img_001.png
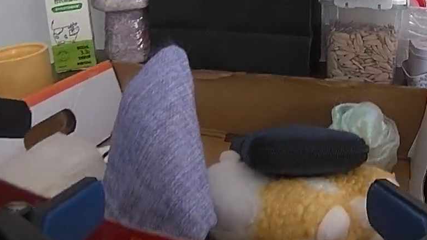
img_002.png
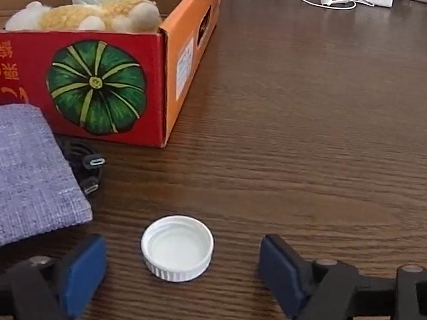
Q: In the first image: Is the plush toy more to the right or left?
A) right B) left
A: A)
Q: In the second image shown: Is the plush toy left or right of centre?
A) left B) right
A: A)
